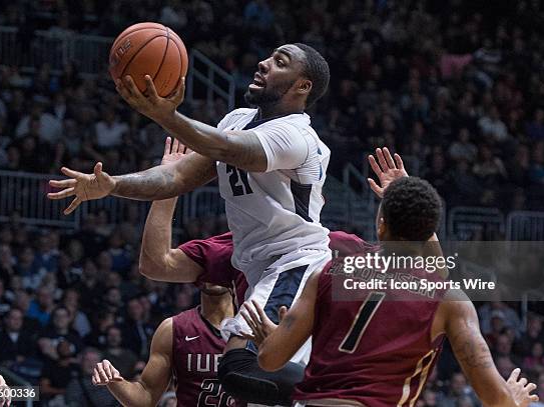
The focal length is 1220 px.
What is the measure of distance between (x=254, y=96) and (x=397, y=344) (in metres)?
1.73

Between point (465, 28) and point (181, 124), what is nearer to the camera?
point (181, 124)

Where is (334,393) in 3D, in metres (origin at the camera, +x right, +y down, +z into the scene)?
(0.21, 0.63, 4.05)

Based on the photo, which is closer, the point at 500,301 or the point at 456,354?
the point at 456,354

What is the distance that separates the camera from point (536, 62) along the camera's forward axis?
1696cm

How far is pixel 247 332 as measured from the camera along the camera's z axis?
4.97 meters

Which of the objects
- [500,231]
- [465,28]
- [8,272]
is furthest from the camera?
[465,28]

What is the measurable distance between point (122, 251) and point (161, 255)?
6172 millimetres

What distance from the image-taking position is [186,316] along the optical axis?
6.50m

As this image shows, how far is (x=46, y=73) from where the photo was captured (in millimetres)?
13611

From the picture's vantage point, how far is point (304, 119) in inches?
212

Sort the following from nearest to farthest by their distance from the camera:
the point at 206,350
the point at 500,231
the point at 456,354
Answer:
the point at 456,354 < the point at 206,350 < the point at 500,231

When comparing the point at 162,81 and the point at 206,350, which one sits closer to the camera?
the point at 162,81

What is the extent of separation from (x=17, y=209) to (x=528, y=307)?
5.50 m

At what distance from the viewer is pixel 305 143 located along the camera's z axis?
5195mm

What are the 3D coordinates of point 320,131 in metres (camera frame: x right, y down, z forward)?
(0.56, -0.84, 14.23)

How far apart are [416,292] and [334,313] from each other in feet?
0.93

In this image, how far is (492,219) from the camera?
13764 mm

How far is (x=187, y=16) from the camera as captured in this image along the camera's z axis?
1529cm

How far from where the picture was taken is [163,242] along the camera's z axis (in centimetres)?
600

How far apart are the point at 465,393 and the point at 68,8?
7.09 m

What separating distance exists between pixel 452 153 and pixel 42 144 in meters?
4.97

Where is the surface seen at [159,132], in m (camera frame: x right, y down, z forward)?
(-1.22, -0.77, 13.32)
